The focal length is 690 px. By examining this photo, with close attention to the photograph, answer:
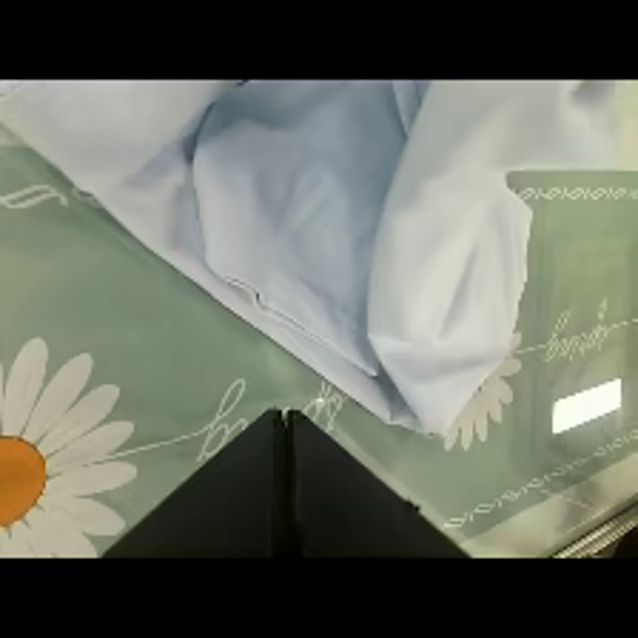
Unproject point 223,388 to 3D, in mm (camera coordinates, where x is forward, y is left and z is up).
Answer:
(342, 37, -29)

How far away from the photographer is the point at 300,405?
1.231 ft

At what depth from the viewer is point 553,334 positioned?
0.533 meters

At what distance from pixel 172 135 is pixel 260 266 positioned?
0.078m

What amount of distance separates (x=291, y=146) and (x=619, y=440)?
1.493 ft

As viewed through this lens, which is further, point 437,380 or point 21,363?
point 437,380

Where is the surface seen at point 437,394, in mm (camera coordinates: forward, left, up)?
(432, -88, -41)

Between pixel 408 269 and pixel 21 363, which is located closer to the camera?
pixel 21 363

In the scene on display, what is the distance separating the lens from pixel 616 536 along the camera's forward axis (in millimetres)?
630

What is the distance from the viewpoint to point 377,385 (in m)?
0.412

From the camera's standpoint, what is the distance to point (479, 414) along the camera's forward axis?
484 millimetres

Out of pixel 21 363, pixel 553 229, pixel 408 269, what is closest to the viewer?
pixel 21 363

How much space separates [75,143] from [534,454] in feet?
1.365

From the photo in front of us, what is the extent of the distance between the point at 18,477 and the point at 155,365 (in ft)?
0.245

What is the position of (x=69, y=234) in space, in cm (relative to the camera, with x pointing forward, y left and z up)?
(28.4, 9.5, 4.0)

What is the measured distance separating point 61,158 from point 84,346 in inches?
3.09

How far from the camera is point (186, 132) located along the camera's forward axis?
1.026ft

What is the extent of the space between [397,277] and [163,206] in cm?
13.9

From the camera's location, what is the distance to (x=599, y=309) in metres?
0.575

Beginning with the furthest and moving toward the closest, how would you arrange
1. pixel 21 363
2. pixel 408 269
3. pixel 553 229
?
pixel 553 229 > pixel 408 269 > pixel 21 363

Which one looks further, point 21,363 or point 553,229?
point 553,229

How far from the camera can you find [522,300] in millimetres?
499

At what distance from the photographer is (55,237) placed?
11.05 inches
